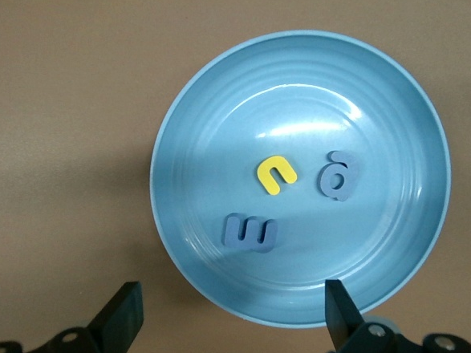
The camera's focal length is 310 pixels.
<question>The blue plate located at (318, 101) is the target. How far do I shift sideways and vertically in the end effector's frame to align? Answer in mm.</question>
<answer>Right: 56 millimeters, up: 102 millimeters</answer>
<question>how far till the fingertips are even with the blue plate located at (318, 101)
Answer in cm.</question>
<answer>Approx. 6.3 centimeters</answer>
